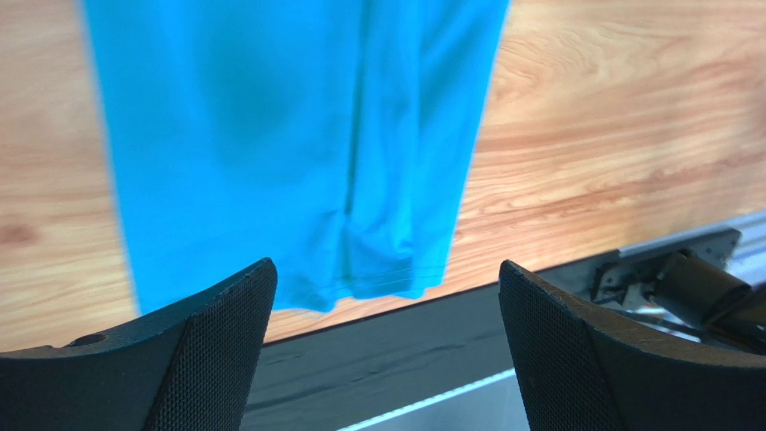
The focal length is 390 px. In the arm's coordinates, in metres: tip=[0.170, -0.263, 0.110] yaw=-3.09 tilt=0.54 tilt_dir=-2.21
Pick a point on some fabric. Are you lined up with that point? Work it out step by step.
Fabric: pixel (294, 106)
Where the gripper would land: (327, 178)
Error right in the image ≈ -0.015 m
Error up in the image ≈ 0.043 m
Image right, in the arm's axes = (cos(yaw), sin(yaw)) = (cos(-3.09), sin(-3.09)) = (-0.999, -0.052)
Image up, in the arm's axes = (-sin(yaw), cos(yaw)) = (0.052, -0.999)
Move = error right * image right + error up * image up = -0.015 * (-0.999, -0.052) + 0.043 * (0.052, -0.999) = (0.017, -0.042) m
Goal = tip + move = (0.170, -0.263) + (0.017, -0.042) = (0.187, -0.305) m
Length of the move = sqrt(0.017^2 + (-0.042)^2) = 0.045 m
Lined up (within 0.02 m)? 0.045 >= 0.02, so no
